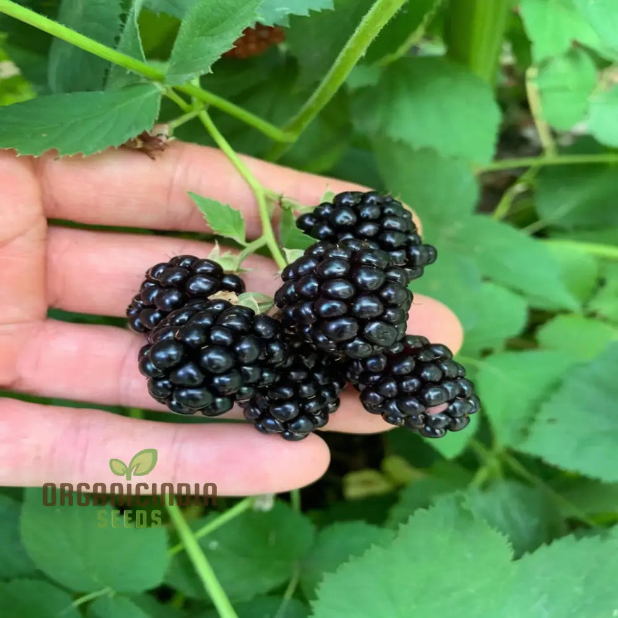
* **the blackberry at (212, 357) width, estimated:** 2.1 cm
* **the green stem at (253, 186) width estimate:** 0.2 cm
* **distant one of the green stem at (253, 186), the cluster of blackberries:** the green stem
